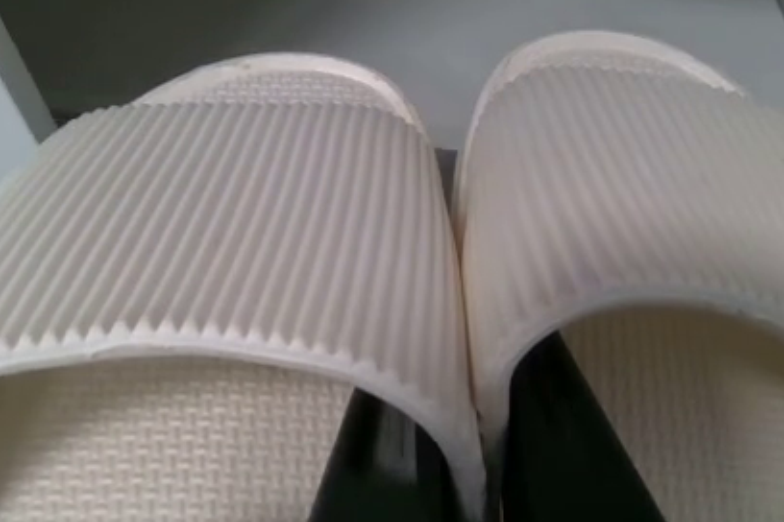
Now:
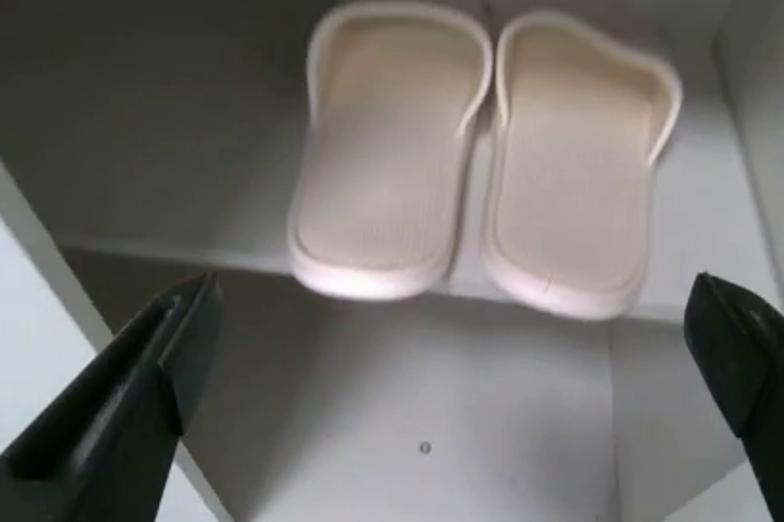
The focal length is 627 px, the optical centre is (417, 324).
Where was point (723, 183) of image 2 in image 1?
[760, 42]
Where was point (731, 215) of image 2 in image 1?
[771, 72]
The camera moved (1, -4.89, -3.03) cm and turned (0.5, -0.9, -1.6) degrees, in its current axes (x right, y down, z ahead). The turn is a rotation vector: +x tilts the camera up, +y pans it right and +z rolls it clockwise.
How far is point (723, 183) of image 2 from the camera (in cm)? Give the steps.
Match in image 1: (760, 42)
Lens distortion: small
Corrected for the turn = (760, 42) rotated by (-0.5, 0.9, 1.6) degrees = (779, 56)
Parallax in y = 56 − 183 = -127 px
Pixels from centre = 56 − 324 = -268 px
Depth = (focal length × move down − pixels from centre × move ahead) ÷ parallax = (627 × (-4.89) − (-268) × (-3.03)) ÷ (-127) = (-3066.03 − 812.04) ÷ (-127) = -3878.07 ÷ (-127) = 30.5 cm
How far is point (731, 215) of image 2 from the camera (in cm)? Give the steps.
Match in image 1: (771, 72)
Lens distortion: small
Corrected for the turn = (771, 72) rotated by (-0.5, 0.9, 1.6) degrees = (790, 86)
Parallax in y = 86 − 215 = -129 px
Pixels from centre = 86 − 324 = -238 px
Depth = (focal length × move down − pixels from centre × move ahead) ÷ parallax = (627 × (-4.89) − (-238) × (-3.03)) ÷ (-129) = (-3066.03 − 721.14) ÷ (-129) = -3787.17 ÷ (-129) = 29.4 cm
